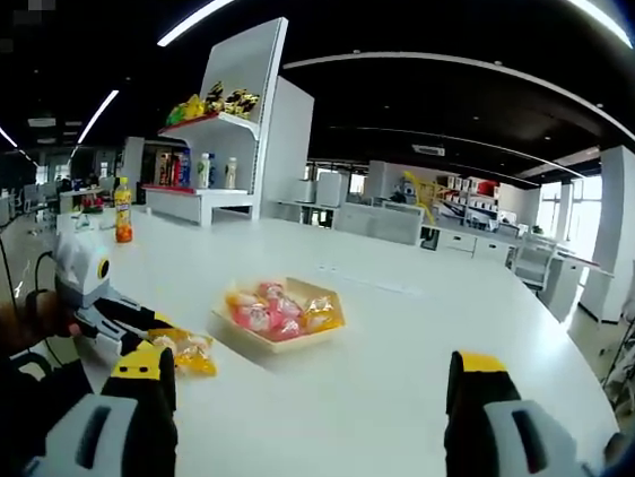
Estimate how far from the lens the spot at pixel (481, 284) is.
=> 25.1 inches
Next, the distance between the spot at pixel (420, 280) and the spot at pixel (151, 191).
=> 58.6 inches
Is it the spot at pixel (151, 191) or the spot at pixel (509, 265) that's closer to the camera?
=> the spot at pixel (151, 191)
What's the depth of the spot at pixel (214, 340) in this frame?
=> 11.5 inches
